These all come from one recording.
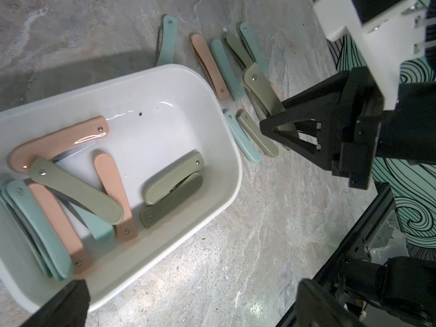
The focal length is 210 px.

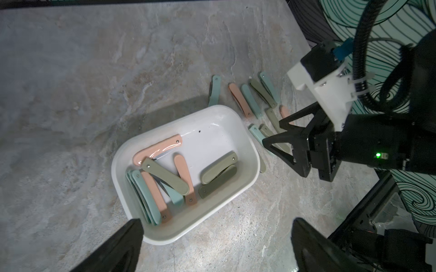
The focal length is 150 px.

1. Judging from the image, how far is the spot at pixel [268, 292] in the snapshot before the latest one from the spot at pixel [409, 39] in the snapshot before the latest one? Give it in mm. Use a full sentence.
From the spot at pixel [268, 292] in the snapshot before the latest one to the spot at pixel [409, 39] in the snapshot before the latest one it is 337 mm.
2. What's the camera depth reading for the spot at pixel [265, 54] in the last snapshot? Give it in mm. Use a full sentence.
The camera is separated from the spot at pixel [265, 54] in the last snapshot by 476 mm.
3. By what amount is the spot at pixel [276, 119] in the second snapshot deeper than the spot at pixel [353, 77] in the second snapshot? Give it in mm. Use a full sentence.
The depth of the spot at pixel [276, 119] in the second snapshot exceeds that of the spot at pixel [353, 77] in the second snapshot by 258 mm.
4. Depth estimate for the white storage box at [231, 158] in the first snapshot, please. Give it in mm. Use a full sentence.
The distance from the camera to the white storage box at [231, 158] in the first snapshot is 274 mm.
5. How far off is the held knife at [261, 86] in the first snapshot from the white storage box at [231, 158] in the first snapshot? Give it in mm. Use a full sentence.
The distance from the white storage box at [231, 158] in the first snapshot to the held knife at [261, 86] in the first snapshot is 86 mm.
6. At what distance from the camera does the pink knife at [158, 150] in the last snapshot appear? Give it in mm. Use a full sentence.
The pink knife at [158, 150] in the last snapshot lies at roughly 300 mm from the camera.
